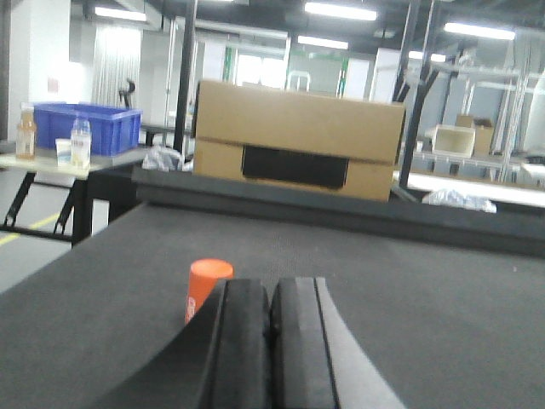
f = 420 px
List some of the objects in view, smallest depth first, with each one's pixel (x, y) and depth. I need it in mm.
- orange cylinder: [204, 273], 422 mm
- cardboard box: [346, 147], 944 mm
- clear plastic bottle: [81, 137], 1405 mm
- white paper cup: [63, 146], 1469 mm
- clear plastic bottle: [25, 140], 1472 mm
- blue plastic crate: [115, 130], 1609 mm

